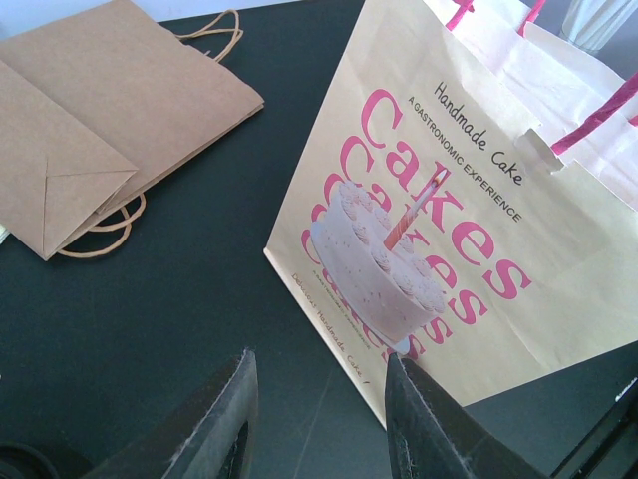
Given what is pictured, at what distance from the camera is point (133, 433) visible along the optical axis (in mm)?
302

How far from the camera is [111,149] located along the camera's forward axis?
37.8 centimetres

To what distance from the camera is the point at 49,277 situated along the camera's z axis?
1.143 feet

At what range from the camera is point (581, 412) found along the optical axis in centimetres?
38.0

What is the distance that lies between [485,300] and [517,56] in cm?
13.6

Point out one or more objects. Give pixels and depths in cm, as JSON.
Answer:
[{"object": "upright cream-and-pink paper gift bag", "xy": [449, 200], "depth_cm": 19.2}]

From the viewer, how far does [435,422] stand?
0.061 meters

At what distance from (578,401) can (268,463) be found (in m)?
0.309

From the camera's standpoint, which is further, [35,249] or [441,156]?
[35,249]

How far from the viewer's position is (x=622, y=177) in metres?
0.197

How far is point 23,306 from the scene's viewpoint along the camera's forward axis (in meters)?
0.332

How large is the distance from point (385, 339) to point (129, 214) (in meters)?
0.282

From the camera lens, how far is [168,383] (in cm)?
32.5

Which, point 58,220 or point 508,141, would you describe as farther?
point 58,220

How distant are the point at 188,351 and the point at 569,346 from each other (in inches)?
11.26

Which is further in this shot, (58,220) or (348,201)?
(58,220)

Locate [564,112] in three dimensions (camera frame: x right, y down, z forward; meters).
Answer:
(0.132, -0.070, 0.208)

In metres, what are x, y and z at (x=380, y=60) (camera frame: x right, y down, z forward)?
(0.032, -0.096, 0.204)
